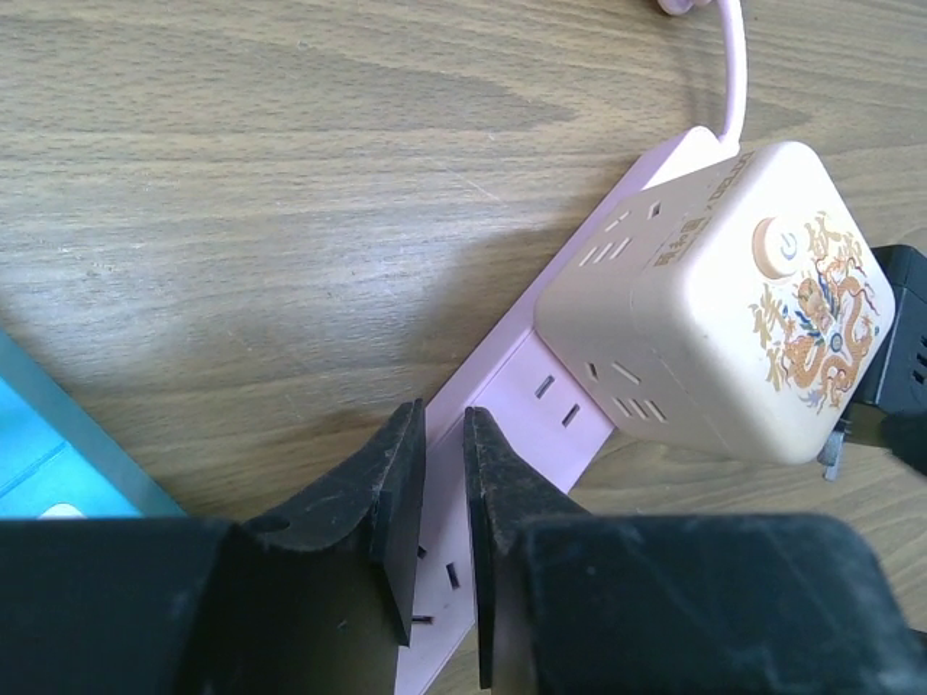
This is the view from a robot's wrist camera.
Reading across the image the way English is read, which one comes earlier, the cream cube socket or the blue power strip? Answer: the blue power strip
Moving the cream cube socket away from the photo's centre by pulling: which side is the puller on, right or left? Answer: right
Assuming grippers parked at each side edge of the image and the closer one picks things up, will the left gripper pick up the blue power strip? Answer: yes
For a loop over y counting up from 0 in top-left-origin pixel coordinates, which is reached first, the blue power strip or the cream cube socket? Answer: the cream cube socket
